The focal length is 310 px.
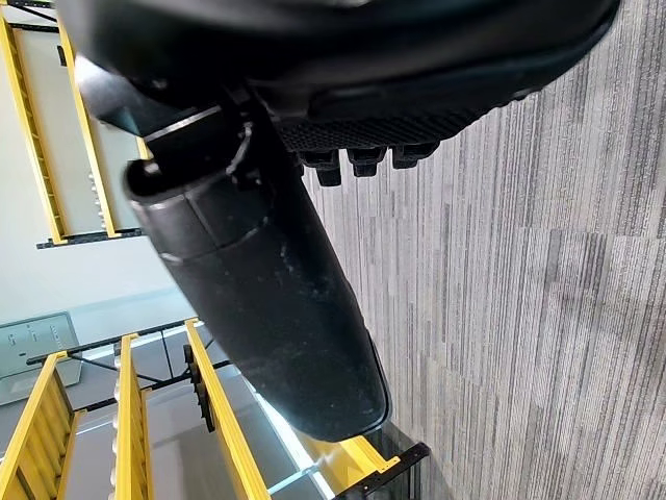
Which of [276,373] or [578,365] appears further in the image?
[578,365]

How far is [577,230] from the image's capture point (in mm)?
583

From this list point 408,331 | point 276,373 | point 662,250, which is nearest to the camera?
point 276,373

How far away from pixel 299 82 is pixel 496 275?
80.0 centimetres

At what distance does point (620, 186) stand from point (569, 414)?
1.531 feet

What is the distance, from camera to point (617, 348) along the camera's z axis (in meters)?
0.56

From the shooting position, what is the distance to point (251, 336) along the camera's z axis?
69mm

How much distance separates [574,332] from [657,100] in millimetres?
415

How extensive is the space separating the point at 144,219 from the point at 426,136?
0.06m

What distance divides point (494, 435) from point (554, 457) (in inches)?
5.81

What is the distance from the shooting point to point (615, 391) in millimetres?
575

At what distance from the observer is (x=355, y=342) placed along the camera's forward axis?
0.258 ft

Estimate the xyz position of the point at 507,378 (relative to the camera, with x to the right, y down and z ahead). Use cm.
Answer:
(43.3, 29.4, 76.7)

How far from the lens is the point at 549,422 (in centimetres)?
69.5

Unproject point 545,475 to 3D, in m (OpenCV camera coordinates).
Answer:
(0.502, 0.506, 0.724)

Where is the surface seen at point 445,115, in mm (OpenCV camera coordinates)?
(23, -28, 62)

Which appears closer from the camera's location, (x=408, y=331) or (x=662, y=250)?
(x=662, y=250)

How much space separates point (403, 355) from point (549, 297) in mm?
562

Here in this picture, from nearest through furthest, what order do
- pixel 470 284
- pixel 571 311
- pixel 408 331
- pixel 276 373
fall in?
1. pixel 276 373
2. pixel 571 311
3. pixel 470 284
4. pixel 408 331

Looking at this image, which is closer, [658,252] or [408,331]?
[658,252]

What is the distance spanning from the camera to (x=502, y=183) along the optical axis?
68.9cm

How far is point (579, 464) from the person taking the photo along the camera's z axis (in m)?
0.66

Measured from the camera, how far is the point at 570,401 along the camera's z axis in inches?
25.58
